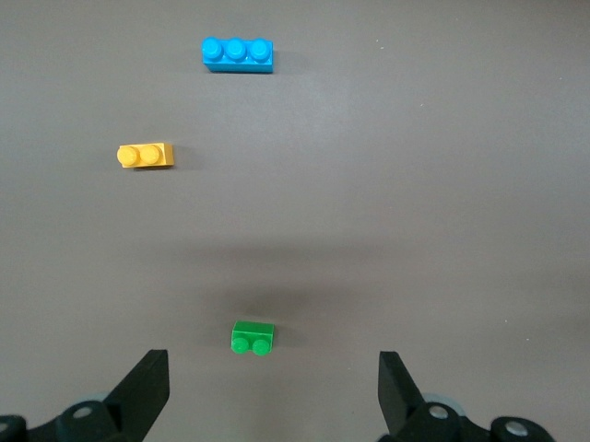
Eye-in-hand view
Does the green brick measure wider than 0.081m across?
No.
Depth reading at the block at pixel (234, 54)? Measure in meters.
About 0.472m.
how big is the block at pixel (234, 54) lengthwise
Measure in meters.
About 0.093m.
Measure the green brick for me, longest side. Measure in meters.
About 0.063m.
